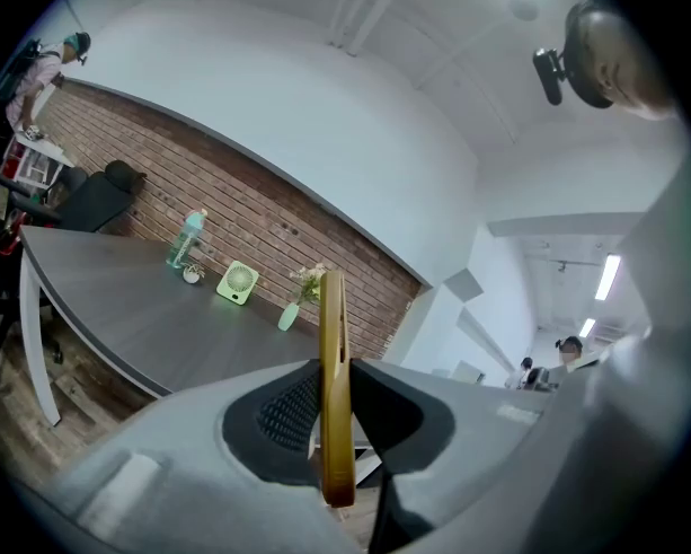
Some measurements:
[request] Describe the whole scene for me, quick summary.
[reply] It's a tilted wide-angle view of a bright room with white upper walls, a brick lower wall and a wood-look floor. A dark grey table holds a clear bluish bottle, a tiny potted plant, a light green fan and a green vase with flowers, while a gripper in front holds a narrow yellow-brown item. A few people wearing headgear are around the edges and in the background, and there's a black chair at the left.
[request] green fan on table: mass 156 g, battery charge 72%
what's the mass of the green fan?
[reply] The green fan's mass is 156 g.
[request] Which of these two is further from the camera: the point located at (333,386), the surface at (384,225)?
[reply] The surface at (384,225).
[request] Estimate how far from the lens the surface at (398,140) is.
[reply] 1.036 m.
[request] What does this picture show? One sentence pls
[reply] A gripper's dark fingers hold a yellowish-brown elongated object, with a grey table against a brick wall behind it carrying a bottle, a small green fan and a vase of flowers.
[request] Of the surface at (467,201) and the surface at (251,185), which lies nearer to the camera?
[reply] The surface at (251,185).
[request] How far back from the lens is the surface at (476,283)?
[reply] 1.184 m.
